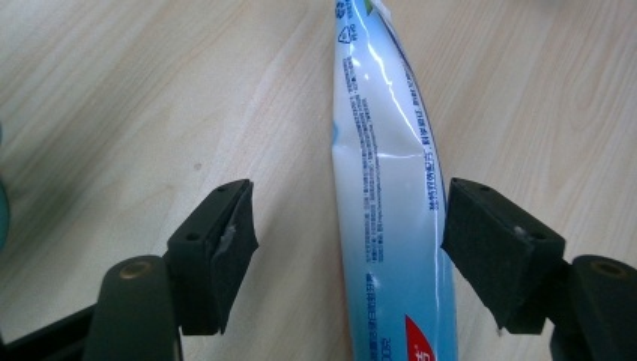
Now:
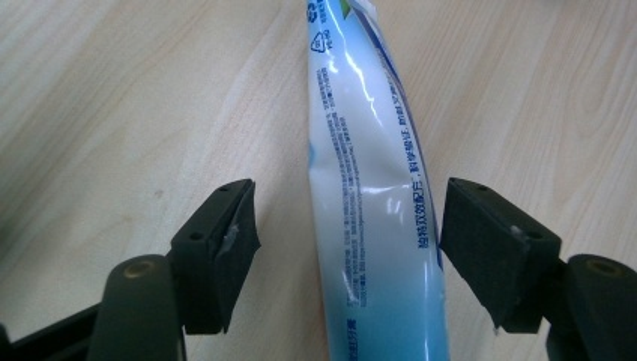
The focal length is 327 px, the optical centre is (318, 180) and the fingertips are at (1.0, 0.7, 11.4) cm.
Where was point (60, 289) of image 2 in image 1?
[110, 246]
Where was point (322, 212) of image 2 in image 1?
[343, 184]
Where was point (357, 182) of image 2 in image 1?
[376, 155]
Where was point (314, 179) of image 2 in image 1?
[337, 155]
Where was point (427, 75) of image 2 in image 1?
[435, 72]
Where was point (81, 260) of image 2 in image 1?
[129, 222]
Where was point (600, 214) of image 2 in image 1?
[591, 200]
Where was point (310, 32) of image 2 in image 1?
[337, 27]
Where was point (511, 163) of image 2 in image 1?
[511, 151]
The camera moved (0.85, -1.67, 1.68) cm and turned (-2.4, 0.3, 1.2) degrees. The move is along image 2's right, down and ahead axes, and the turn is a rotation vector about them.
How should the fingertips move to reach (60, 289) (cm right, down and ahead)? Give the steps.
In image 1: (110, 246)
Lens distortion: small
With the camera's turn undone = (110, 246) rotated by (2.4, -0.3, -1.2) degrees = (111, 236)
Disparity in y = 236 − 289 = -53 px
Pixels from centre = 236 − 180 = 56 px
Depth = (focal length × move down − pixels from centre × move ahead) ÷ disparity = (327 × (-1.67) − 56 × 1.68) ÷ (-53) = (-546.09 − 94.08) ÷ (-53) = -640.17 ÷ (-53) = 12.1 cm
Right of the camera ≈ -9.7 cm
Down from the camera ≈ 4.1 cm
Offset = (right, down, depth) − fingertips = (-9.7, 4.1, 12.1) − (1.0, 0.7, 11.4) = (-10.7, 3.4, 0.7) cm
Would closing now pinch that exact spot? no
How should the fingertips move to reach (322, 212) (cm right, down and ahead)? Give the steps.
In image 1: (343, 184)
Lens distortion: small
With the camera's turn undone = (343, 184) rotated by (2.4, -0.3, -1.2) degrees = (341, 170)
Disparity in y = 170 − 212 = -42 px
Pixels from centre = 170 − 180 = -10 px
Depth = (focal length × move down − pixels from centre × move ahead) ÷ disparity = (327 × (-1.67) − (-10) × 1.68) ÷ (-42) = (-546.09 − (-16.8)) ÷ (-42) = -529.29 ÷ (-42) = 12.6 cm
Right of the camera = (x − centre x) × depth ÷ focal length = (322 − 318) × 12.6 ÷ 327 = 0.2 cm
Down from the camera = (y − centre y) × depth ÷ focal length = (212 − 180) × 12.6 ÷ 327 = 1.2 cm
Offset = (right, down, depth) − fingertips = (0.2, 1.2, 12.6) − (1.0, 0.7, 11.4) = (-0.8, 0.5, 1.2) cm
Would closing now pinch that exact spot? maybe
